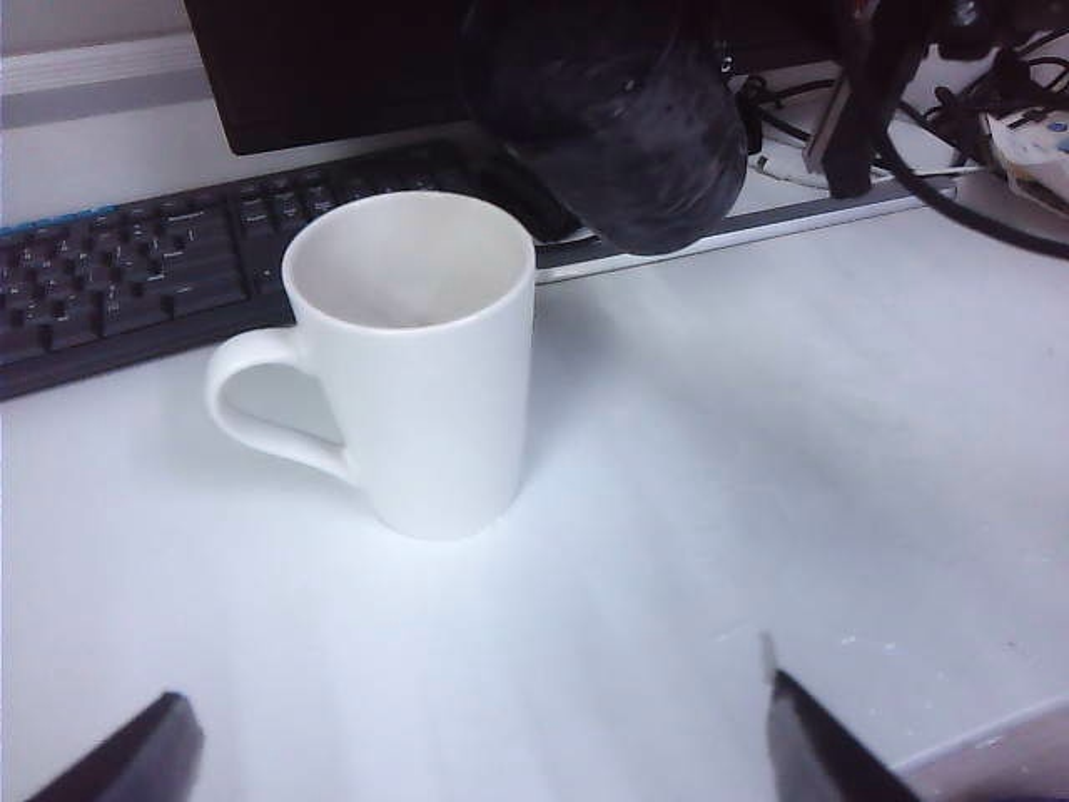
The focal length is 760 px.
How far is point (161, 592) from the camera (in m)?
0.31
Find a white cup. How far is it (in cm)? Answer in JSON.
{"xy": [418, 360], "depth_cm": 24.2}
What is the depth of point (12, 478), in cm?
34.9
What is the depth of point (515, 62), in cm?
24.0
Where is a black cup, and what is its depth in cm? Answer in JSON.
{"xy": [610, 101], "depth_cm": 22.9}
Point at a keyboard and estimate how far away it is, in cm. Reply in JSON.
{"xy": [134, 284], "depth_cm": 40.8}
